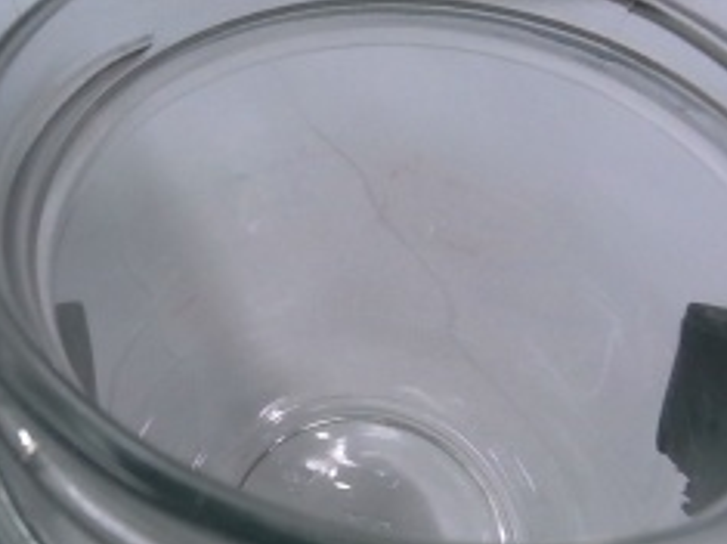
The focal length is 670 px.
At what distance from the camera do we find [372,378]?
0.198 metres

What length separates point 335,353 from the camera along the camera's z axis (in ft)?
0.647

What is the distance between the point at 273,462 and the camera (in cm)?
18.6

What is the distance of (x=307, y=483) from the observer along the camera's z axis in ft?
0.602

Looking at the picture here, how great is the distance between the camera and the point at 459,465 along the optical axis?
19.0 centimetres

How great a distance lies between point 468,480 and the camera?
18.8 centimetres

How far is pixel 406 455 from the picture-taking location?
0.191 meters
